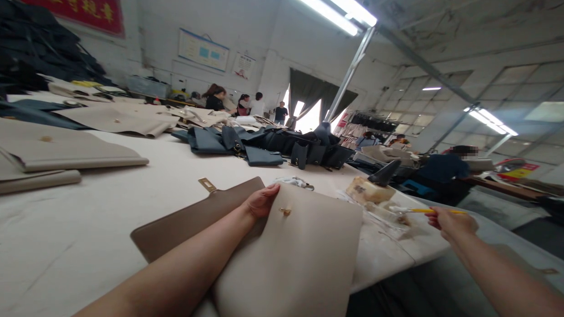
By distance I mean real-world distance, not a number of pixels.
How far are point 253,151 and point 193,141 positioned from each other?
308 millimetres

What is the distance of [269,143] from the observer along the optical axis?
0.956m

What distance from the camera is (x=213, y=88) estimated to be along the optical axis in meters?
2.389

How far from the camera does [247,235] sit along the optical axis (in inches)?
11.67

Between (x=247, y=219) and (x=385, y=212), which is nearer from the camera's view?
(x=247, y=219)

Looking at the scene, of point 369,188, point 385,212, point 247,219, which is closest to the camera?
point 247,219

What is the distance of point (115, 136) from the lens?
0.673 m

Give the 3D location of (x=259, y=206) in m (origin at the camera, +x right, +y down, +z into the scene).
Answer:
(-0.051, 0.141, 0.321)

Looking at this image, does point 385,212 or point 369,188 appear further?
point 369,188

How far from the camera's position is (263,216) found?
32.6 centimetres

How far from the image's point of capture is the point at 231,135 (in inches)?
30.36

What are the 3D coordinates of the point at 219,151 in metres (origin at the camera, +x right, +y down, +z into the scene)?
(-0.304, -0.042, 0.713)

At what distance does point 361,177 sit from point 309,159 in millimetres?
332

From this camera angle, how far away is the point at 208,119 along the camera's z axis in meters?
1.119

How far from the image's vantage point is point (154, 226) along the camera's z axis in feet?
0.734

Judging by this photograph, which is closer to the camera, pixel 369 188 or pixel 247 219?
pixel 247 219

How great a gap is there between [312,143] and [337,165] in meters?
0.269

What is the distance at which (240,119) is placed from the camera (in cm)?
166.2

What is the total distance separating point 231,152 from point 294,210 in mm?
583

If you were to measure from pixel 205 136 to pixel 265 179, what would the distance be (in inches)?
18.14

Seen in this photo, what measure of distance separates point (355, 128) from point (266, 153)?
6.220 m

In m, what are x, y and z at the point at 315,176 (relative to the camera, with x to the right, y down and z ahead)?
(0.167, 0.123, 0.717)

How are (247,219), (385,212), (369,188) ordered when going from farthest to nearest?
(369,188)
(385,212)
(247,219)
